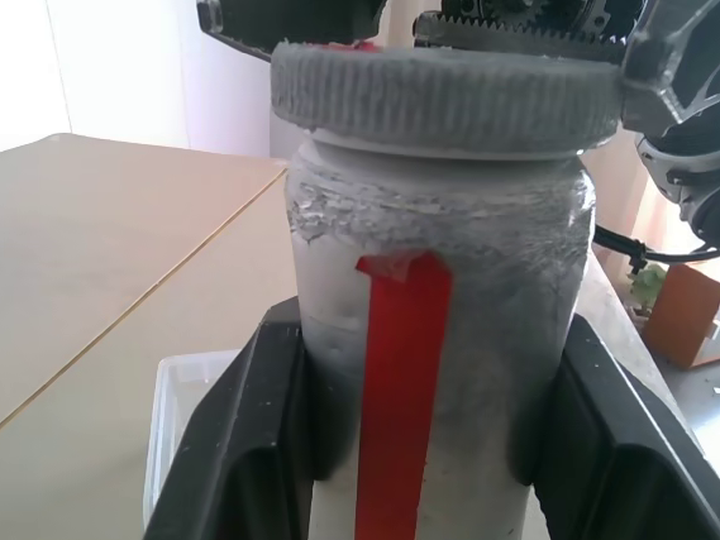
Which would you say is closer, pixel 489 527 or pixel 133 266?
pixel 489 527

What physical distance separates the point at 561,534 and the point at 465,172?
53 mm

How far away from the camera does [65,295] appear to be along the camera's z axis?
15.21 inches

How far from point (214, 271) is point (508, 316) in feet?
1.326

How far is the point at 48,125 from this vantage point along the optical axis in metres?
0.832

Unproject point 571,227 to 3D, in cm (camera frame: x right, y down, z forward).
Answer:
(2.6, -0.5, 6.1)

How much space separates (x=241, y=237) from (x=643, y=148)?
0.369 m

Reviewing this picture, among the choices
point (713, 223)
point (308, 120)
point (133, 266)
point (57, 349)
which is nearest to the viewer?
point (308, 120)

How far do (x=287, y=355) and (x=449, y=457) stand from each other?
0.088ft

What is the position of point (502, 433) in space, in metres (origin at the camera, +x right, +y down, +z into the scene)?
(0.020, 0.023, 0.069)

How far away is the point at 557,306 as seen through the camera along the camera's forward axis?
64 mm

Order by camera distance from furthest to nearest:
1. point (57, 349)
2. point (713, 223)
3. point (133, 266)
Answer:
point (133, 266) > point (57, 349) > point (713, 223)

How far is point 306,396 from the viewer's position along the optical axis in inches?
2.84

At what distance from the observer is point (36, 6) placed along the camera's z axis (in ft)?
2.600

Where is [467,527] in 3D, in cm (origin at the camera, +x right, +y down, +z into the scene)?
(1.7, 4.0, 7.5)

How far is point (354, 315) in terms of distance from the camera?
63 millimetres

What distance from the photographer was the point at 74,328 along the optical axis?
1.141 feet

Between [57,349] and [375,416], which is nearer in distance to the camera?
[375,416]

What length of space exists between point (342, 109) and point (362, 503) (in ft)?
0.182

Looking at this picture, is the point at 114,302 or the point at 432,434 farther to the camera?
the point at 114,302

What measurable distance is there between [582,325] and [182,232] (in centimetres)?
48.3

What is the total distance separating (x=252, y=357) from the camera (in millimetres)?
70

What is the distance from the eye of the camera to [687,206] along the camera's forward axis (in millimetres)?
255
